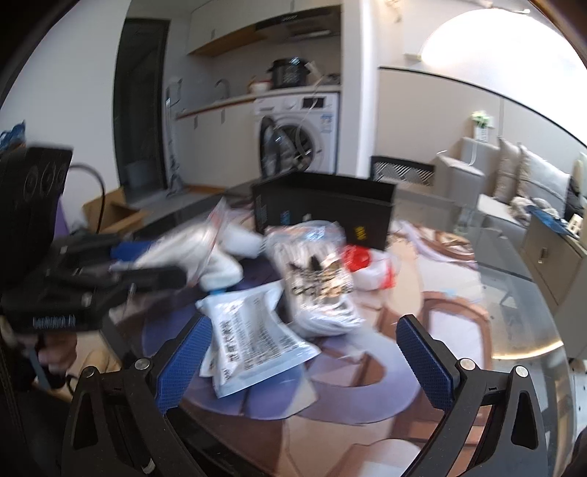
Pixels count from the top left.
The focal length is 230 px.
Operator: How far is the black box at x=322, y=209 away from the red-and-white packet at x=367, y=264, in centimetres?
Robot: 8.0 centimetres
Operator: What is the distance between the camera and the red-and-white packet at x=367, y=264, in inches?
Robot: 8.4 inches
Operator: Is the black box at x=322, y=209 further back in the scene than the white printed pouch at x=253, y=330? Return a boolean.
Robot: true
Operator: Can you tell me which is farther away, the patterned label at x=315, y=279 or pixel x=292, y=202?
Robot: pixel x=292, y=202
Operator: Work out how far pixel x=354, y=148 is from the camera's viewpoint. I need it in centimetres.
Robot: 122.6 centimetres
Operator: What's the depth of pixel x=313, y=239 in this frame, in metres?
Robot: 0.218 metres
